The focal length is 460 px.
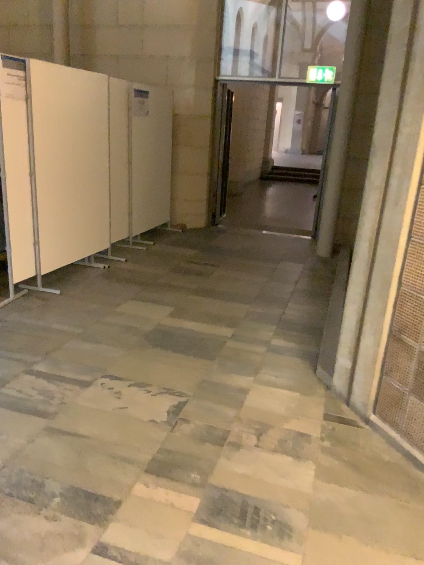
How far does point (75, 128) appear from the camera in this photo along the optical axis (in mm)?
4363

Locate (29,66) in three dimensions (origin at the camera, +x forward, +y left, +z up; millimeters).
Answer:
(3670, 1442, 1662)

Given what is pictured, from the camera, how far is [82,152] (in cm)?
453

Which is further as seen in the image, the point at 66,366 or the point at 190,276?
the point at 190,276

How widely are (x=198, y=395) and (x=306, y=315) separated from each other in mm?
1617

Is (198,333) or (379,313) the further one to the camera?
(198,333)

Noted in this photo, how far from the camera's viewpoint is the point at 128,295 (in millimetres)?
4254

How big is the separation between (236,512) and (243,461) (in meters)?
0.32

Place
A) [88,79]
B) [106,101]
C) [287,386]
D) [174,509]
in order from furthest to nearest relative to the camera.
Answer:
[106,101]
[88,79]
[287,386]
[174,509]

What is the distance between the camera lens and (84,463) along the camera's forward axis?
2.15 metres

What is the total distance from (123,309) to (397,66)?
2.70 meters

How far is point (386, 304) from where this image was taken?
2.41 m

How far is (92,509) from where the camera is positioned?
1900 mm

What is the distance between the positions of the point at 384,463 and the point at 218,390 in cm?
100

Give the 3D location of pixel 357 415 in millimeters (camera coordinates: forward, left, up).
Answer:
(2639, -833, -789)

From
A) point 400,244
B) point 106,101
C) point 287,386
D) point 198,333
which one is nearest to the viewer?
point 400,244

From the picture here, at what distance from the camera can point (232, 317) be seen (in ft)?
12.9

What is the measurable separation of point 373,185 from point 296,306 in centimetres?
200

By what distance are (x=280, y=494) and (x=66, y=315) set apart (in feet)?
7.70

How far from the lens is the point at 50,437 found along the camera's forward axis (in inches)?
90.8

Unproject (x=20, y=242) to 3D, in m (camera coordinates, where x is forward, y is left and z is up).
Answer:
(3.93, 1.62, 0.28)

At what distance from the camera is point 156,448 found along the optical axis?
2297 millimetres

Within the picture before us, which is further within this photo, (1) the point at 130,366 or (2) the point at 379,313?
(1) the point at 130,366
